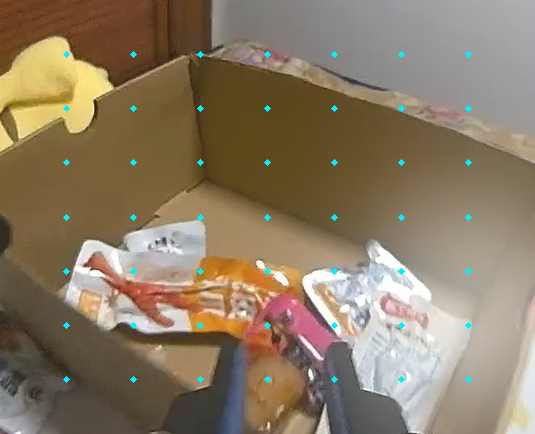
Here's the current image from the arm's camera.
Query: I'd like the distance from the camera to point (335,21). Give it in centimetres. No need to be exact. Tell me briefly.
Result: Roughly 198 cm from the viewpoint.
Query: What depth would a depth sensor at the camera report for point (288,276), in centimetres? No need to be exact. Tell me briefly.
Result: Depth: 33 cm.
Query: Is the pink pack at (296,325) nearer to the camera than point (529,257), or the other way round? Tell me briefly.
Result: Point (529,257) is in front.
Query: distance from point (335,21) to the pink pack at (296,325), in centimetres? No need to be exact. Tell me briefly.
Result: Roughly 195 cm in a straight line.
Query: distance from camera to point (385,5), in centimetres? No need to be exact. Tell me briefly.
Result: Close to 181 cm.
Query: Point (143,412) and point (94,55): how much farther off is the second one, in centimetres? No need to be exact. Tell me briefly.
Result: Around 85 cm deeper.
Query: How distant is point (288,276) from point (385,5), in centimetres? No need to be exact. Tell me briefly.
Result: Roughly 181 cm.
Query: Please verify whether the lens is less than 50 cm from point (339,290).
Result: yes
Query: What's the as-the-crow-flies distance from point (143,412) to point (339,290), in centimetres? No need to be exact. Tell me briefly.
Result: My estimate is 16 cm.
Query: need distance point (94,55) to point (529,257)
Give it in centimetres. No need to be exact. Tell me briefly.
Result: approx 109 cm
